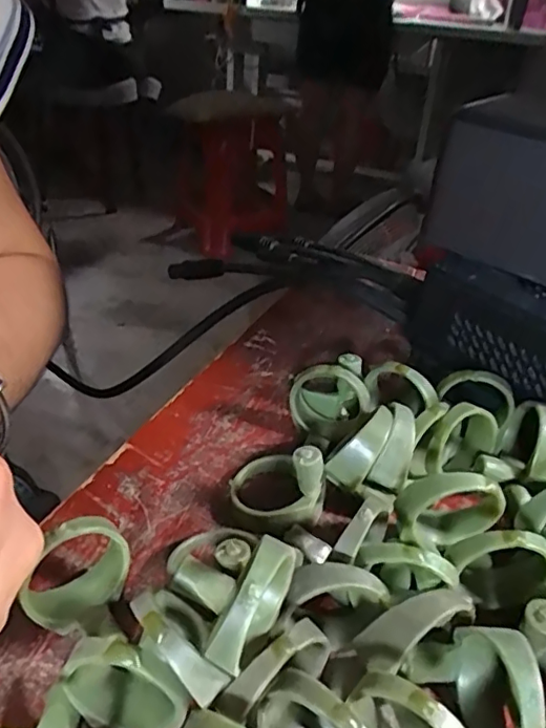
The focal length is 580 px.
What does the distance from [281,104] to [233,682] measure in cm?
286.2

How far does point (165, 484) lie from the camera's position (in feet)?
0.60

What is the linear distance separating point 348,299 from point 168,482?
140mm

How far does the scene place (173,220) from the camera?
2264 mm

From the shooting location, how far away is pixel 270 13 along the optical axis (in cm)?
248.8

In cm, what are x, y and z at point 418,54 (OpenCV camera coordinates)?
(61.4, -131.0, 246.7)

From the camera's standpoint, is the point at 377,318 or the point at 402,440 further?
the point at 377,318

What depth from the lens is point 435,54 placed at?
2521 millimetres

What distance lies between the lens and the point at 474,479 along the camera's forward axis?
150 mm

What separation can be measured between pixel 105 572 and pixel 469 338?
144mm

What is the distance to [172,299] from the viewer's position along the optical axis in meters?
2.23

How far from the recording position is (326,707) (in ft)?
0.35

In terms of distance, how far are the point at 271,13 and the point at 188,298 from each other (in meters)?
1.32

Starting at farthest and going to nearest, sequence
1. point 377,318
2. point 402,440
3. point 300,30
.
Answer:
point 300,30 → point 377,318 → point 402,440

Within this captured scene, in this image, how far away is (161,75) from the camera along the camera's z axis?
7.973 feet

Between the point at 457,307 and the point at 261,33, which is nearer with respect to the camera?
the point at 457,307

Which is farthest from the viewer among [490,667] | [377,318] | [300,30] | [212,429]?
[300,30]

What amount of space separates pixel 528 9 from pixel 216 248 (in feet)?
5.09

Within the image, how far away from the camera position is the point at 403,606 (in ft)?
0.42

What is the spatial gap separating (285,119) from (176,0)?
25.71 inches

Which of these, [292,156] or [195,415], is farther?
[292,156]

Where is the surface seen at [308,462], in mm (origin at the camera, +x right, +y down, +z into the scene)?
(10, 27, 163)

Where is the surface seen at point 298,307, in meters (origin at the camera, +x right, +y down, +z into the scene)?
(0.013, -0.028, 0.287)
